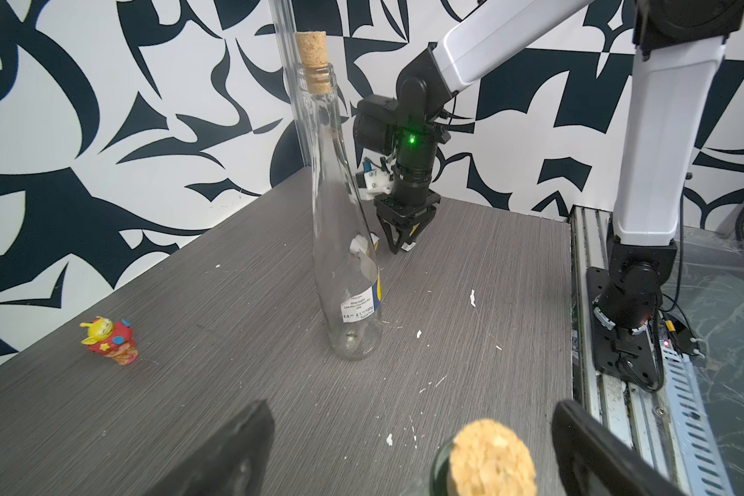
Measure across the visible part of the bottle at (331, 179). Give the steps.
True size ≈ 33.4 cm
Opposite edges: (308, 32), (360, 359)
Size in the image = √((360 - 308)² + (359 - 32)²) = 331 px
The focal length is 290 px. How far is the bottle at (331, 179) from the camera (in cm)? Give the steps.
Depth = focal length × true size / size in the image = 290 × 33.4 / 331 = 29.3 cm
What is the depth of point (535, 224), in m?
0.648
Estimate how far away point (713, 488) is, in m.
0.296
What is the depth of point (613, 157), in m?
0.606
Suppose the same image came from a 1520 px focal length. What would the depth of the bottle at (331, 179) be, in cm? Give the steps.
Depth = focal length × true size / size in the image = 1520 × 33.4 / 331 = 153.4 cm
